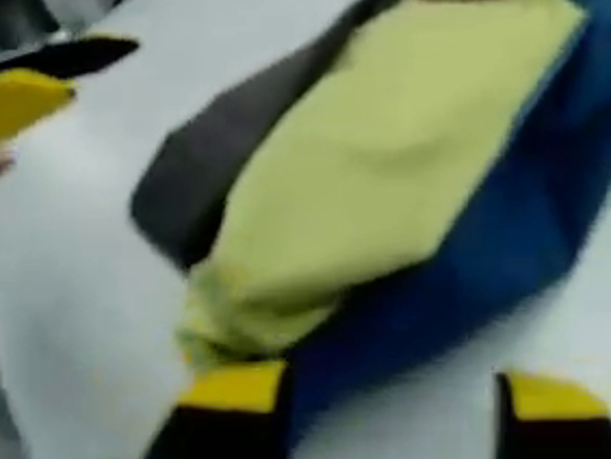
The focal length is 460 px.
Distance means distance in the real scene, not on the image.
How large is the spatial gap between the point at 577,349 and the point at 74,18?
605.1cm

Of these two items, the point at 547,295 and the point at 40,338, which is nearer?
the point at 547,295

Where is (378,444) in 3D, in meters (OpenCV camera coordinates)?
(0.022, 0.076, 0.145)

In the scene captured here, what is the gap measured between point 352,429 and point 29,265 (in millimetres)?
359

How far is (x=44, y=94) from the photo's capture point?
0.16 m

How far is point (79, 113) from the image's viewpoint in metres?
0.64

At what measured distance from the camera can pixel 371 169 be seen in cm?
19.4

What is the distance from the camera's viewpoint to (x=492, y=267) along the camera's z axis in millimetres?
140

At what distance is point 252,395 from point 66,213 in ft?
1.23

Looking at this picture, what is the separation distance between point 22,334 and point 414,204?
318 mm

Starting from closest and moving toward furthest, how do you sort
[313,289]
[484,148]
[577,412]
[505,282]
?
[577,412] < [505,282] < [313,289] < [484,148]

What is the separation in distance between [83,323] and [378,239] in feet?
0.71

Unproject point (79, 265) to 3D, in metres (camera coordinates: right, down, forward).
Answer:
(-0.177, 0.033, 0.325)

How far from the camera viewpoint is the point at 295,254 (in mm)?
165

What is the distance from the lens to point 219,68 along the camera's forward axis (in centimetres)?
44.8

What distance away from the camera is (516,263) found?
0.460ft

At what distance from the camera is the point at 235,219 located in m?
0.18

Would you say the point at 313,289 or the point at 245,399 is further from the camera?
the point at 313,289

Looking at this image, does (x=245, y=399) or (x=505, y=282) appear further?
(x=505, y=282)

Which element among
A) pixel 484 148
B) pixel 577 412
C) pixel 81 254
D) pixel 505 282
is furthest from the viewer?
pixel 81 254

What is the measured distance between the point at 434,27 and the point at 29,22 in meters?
5.87

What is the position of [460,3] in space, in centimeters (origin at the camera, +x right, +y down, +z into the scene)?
(11.4, -17.1, 29.9)

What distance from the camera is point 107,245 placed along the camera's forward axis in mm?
321
